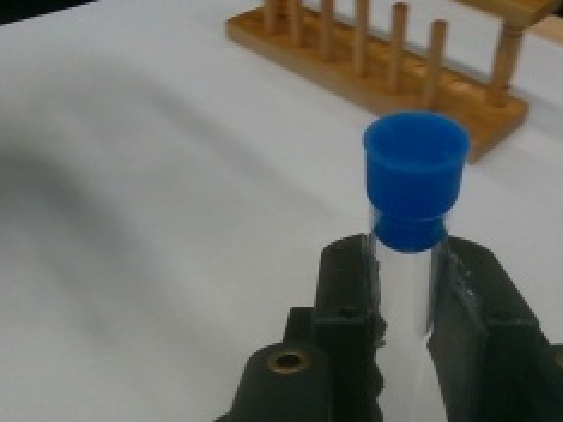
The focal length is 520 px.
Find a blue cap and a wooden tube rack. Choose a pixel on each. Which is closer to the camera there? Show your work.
Blue cap: pixel (415, 171), depth ≈ 6.8 cm
Wooden tube rack: pixel (396, 32), depth ≈ 31.7 cm
Compare the depths: 6.8 < 31.7
Answer: blue cap
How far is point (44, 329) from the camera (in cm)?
23.3
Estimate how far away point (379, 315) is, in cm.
8.4
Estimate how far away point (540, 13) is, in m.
0.284
